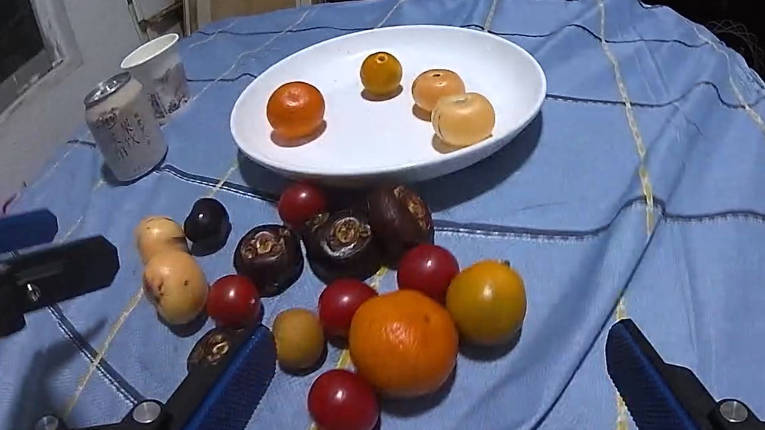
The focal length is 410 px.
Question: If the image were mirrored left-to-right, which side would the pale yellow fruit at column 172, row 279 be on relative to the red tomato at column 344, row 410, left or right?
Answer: right

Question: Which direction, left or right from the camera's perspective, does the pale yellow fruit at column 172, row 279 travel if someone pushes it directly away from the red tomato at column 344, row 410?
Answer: left

